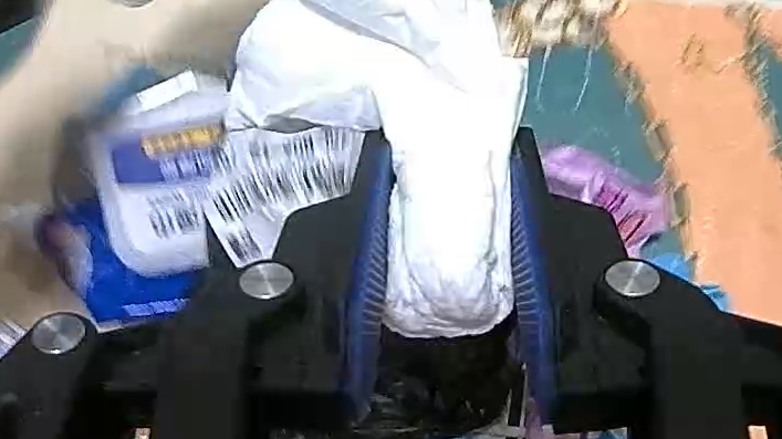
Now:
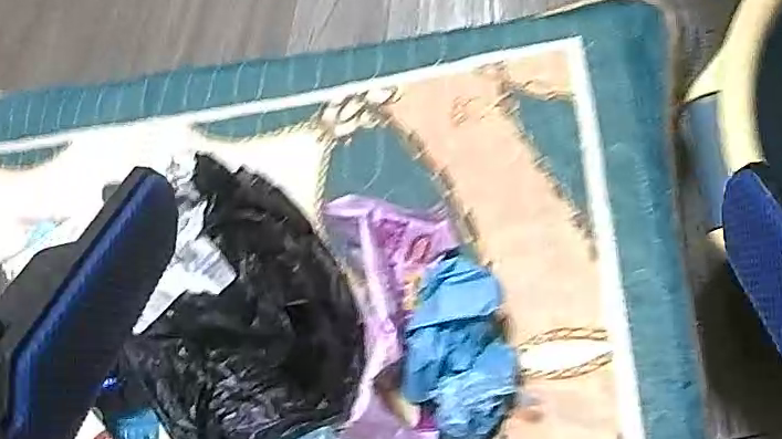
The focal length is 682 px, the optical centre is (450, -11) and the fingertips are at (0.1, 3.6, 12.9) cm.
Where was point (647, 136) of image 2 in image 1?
out of view
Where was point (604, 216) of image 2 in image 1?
out of view
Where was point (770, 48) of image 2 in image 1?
out of view
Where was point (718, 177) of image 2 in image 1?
out of view
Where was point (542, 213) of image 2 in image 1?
[767, 213]
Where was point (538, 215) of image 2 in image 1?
[762, 213]
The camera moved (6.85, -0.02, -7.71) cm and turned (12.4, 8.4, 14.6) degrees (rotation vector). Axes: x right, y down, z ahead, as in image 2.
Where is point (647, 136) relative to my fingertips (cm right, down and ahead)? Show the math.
Same point in image 1: out of view, so can't triangulate
Depth by eye ≈ 31.4 cm
Right of the camera ≈ 9.5 cm
Down from the camera ≈ 7.1 cm
Offset = (right, down, depth) - fingertips = (9.5, 7.1, 31.4) - (0.1, 3.6, 12.9) = (9.4, 3.5, 18.5) cm
Between the fingers? no
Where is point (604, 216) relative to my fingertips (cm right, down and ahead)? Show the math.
Same point in image 1: out of view, so can't triangulate
Depth by eye ≈ 29.1 cm
Right of the camera ≈ 7.0 cm
Down from the camera ≈ 10.3 cm
Offset = (right, down, depth) - fingertips = (7.0, 10.3, 29.1) - (0.1, 3.6, 12.9) = (6.9, 6.7, 16.2) cm
Between the fingers? no
